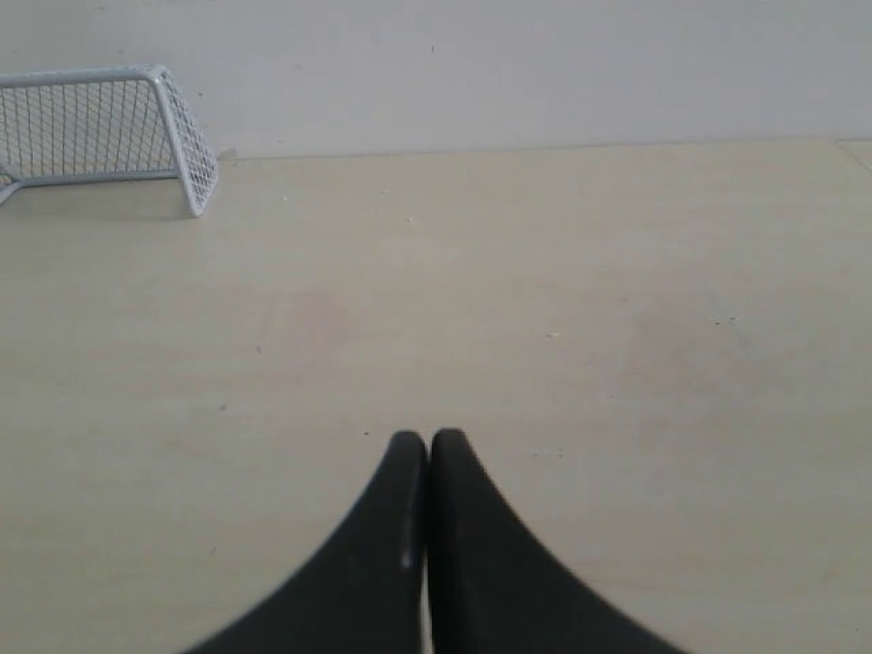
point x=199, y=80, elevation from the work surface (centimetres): 7.8
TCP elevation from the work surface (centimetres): 16.7
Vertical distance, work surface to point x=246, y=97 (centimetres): 6.1
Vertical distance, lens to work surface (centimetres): 26.2
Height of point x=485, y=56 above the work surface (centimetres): 8.9
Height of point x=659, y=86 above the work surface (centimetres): 5.5
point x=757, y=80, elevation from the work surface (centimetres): 5.7
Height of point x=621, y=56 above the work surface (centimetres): 8.4
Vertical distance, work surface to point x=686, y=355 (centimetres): 0.0
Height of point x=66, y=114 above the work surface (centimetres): 6.7
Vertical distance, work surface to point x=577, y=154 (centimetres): 0.0
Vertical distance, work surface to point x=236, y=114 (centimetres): 4.5
